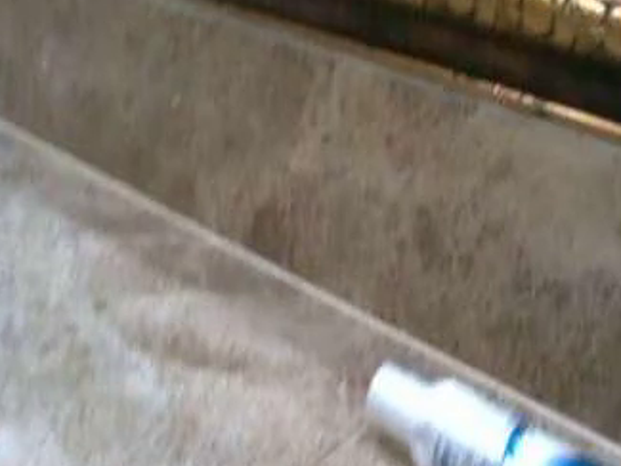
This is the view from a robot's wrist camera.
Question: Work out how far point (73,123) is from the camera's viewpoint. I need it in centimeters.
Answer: 56.1 cm from the camera.

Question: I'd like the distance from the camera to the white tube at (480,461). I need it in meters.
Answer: Somewhere near 0.274 m.

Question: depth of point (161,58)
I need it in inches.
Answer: That's 18.6 in.

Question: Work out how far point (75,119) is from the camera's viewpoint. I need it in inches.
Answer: 22.0 in, roughly.

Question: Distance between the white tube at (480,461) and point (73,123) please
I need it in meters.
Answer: That's roughly 0.420 m.

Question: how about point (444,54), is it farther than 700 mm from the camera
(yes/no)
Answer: No.

